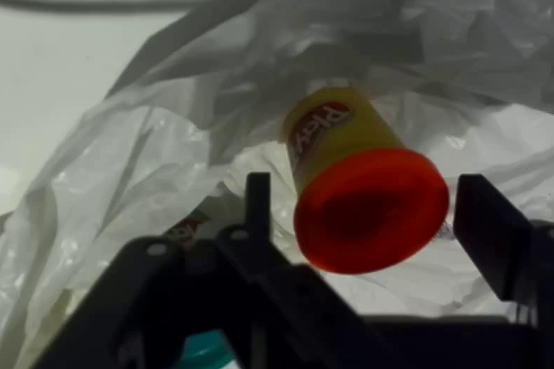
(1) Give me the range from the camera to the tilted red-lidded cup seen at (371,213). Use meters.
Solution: Approx. 0.172 meters
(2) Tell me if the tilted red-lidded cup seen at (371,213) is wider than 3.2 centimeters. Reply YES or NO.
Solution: YES
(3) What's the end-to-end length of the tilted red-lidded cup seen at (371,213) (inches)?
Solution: Approx. 2.6 inches
